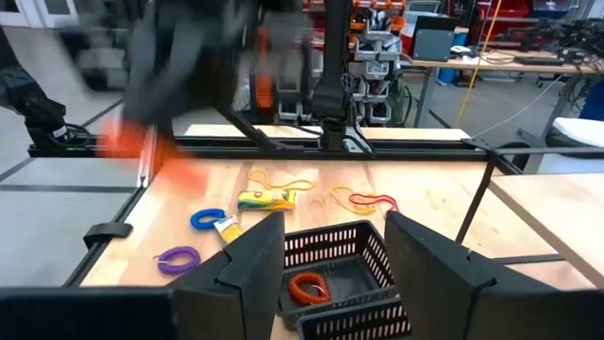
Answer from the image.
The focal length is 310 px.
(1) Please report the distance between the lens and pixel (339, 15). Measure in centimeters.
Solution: 53.6 centimeters.
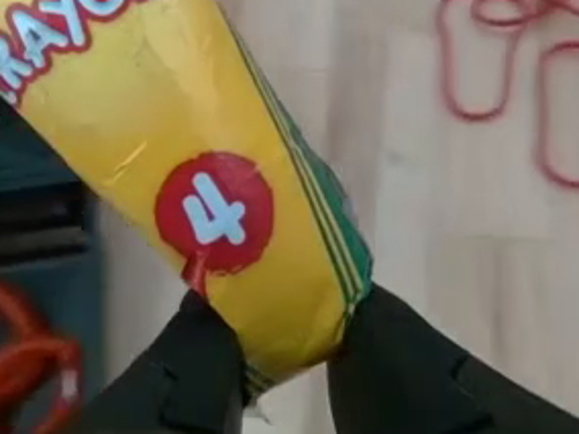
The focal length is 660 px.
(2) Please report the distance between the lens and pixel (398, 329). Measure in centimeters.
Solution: 8.5 centimeters.
